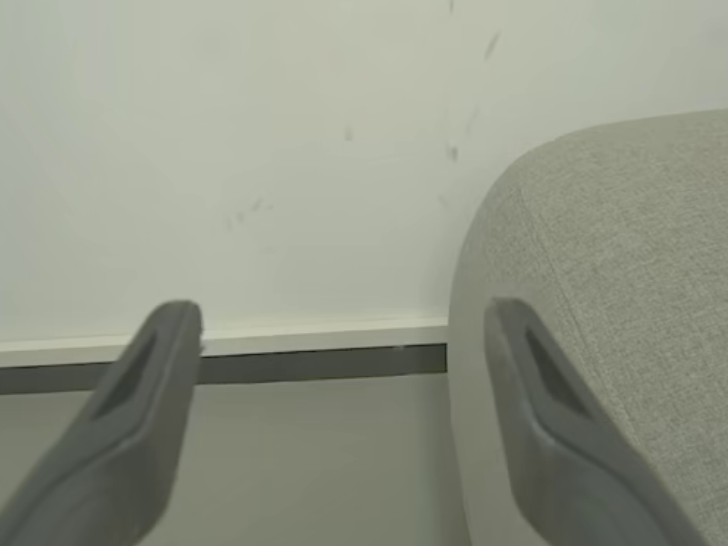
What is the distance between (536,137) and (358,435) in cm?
32.7

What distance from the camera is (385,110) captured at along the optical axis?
23.61 inches

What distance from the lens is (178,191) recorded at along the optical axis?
25.19 inches

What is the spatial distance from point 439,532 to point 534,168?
0.331 m

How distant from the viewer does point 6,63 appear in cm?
58.2

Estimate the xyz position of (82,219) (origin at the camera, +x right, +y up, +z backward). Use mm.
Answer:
(-257, 50, -657)

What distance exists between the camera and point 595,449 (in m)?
0.080

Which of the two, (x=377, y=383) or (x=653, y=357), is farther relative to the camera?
(x=377, y=383)

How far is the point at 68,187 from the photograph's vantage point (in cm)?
64.0

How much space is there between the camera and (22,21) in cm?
56.4

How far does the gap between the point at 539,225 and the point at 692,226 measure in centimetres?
8.3

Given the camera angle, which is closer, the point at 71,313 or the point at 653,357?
the point at 653,357

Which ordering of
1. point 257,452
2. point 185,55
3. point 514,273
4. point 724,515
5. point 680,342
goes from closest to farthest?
1. point 724,515
2. point 680,342
3. point 514,273
4. point 185,55
5. point 257,452

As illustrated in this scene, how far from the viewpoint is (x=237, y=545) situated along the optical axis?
60.5cm

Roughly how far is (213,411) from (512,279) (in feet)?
1.436

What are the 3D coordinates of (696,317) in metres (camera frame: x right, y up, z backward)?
(0.138, -0.018, -0.290)

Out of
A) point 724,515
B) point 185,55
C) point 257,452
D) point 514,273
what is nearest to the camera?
point 724,515

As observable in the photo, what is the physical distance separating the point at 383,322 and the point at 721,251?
0.423m

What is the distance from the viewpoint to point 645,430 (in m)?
0.265

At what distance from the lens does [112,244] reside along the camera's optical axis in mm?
670

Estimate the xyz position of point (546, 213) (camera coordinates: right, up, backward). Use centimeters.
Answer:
(10.3, 3.3, -39.7)

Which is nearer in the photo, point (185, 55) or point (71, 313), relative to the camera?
point (185, 55)

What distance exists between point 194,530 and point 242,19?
0.433 meters
